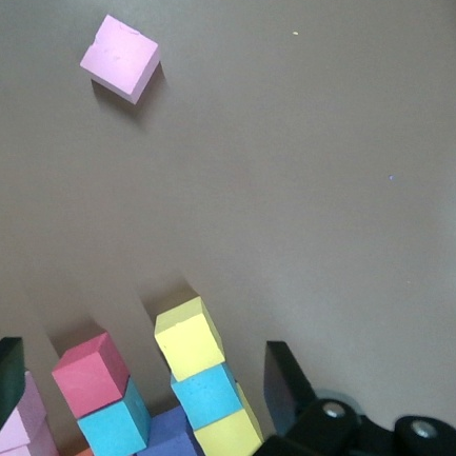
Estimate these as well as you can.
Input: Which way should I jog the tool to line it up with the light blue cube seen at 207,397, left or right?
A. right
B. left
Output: A. right
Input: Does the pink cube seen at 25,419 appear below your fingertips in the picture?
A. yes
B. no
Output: A. yes
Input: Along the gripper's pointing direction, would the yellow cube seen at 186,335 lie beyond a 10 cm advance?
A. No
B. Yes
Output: B. Yes
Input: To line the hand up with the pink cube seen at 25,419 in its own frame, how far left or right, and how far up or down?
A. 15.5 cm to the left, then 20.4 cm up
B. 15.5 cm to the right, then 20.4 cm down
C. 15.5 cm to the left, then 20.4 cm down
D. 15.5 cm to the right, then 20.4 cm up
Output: C. 15.5 cm to the left, then 20.4 cm down
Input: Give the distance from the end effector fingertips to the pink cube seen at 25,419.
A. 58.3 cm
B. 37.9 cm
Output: B. 37.9 cm
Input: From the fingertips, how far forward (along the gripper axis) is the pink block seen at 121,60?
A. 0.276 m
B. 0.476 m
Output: A. 0.276 m
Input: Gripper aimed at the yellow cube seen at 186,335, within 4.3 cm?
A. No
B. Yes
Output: A. No
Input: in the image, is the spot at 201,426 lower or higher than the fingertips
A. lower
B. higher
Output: A. lower
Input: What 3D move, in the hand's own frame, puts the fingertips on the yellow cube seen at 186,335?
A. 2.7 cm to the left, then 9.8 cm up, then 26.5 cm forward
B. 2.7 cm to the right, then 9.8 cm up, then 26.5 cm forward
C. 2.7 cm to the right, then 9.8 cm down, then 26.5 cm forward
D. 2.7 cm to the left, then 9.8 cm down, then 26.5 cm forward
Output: C. 2.7 cm to the right, then 9.8 cm down, then 26.5 cm forward
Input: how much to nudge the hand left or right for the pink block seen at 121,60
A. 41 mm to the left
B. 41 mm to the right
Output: A. 41 mm to the left
